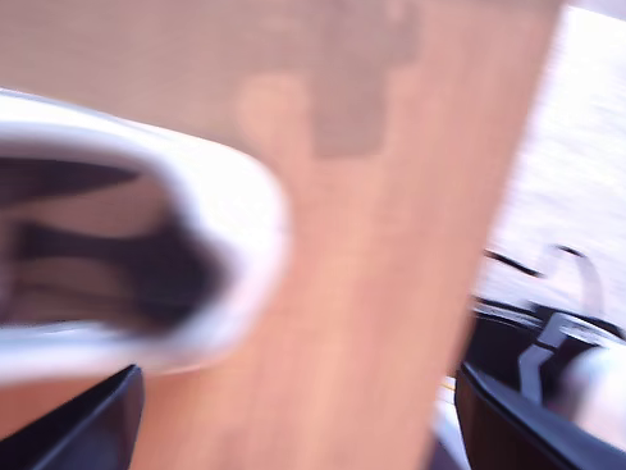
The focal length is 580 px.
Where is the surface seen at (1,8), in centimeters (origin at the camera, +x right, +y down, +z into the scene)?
(-12.2, -8.9, 22.9)

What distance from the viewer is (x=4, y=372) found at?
0.558ft

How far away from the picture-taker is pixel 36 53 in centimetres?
23.2

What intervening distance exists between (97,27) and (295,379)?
17.0 centimetres

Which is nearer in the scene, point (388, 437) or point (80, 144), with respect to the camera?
point (80, 144)

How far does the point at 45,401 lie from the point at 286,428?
106mm

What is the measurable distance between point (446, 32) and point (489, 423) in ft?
0.608

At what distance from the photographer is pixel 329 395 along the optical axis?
0.863ft

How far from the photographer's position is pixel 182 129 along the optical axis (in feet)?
0.794

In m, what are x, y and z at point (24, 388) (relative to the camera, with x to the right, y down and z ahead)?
(-0.124, 0.066, 0.244)

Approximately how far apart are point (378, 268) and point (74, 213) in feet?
0.421

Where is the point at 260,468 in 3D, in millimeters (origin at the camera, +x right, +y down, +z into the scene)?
(-24, 107, 263)

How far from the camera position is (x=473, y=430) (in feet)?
0.400

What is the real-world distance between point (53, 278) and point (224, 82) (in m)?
0.104

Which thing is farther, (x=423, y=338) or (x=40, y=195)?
(x=423, y=338)

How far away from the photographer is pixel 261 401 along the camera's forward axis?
10.19 inches

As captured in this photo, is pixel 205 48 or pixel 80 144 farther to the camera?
pixel 205 48

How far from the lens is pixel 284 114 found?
0.247 m

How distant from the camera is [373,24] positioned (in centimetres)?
24.8

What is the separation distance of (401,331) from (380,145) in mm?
84

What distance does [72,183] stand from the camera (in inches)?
8.53
